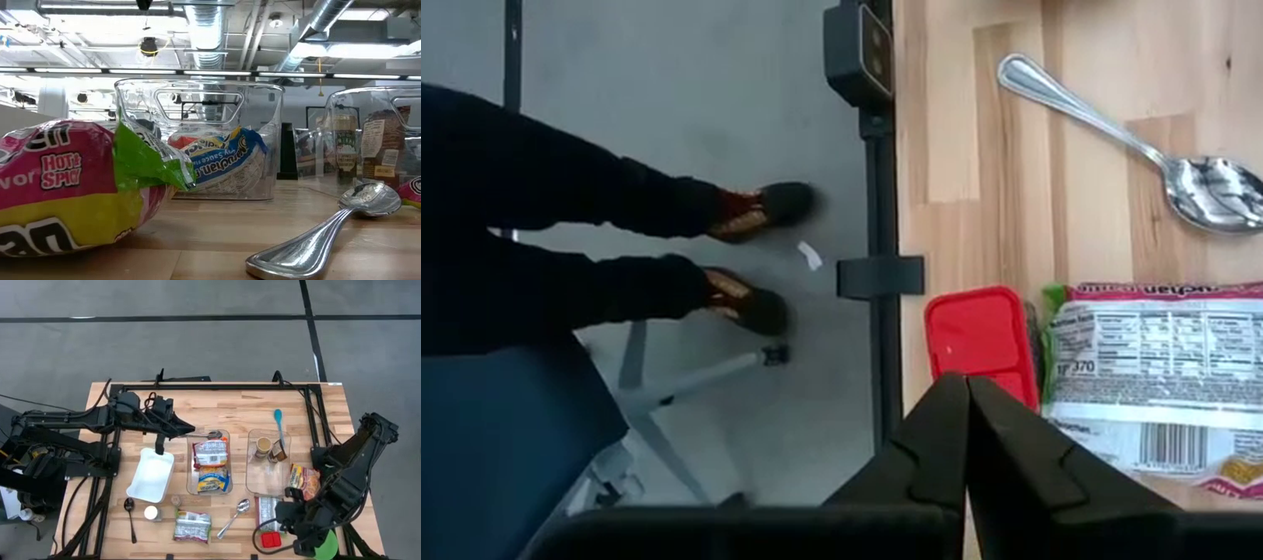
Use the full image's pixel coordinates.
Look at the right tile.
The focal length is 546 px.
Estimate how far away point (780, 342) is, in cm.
131.4
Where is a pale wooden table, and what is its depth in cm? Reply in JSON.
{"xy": [956, 169], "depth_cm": 34.6}
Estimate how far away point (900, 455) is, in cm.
6.9
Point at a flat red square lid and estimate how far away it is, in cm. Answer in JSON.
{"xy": [978, 342], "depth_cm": 25.3}
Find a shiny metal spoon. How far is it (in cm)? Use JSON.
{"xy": [1143, 142], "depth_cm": 30.7}
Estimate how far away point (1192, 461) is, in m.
0.262
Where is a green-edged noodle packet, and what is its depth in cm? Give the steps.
Location: (1169, 385)
Edge pixels: (1174, 288), (1174, 478)
Span in the image = 478 - 288 = 190 px
Actual span ~ 9.5 cm
Distance = focal length * actual span / span in the image = 546 * 9.5 / 190 = 27.3 cm
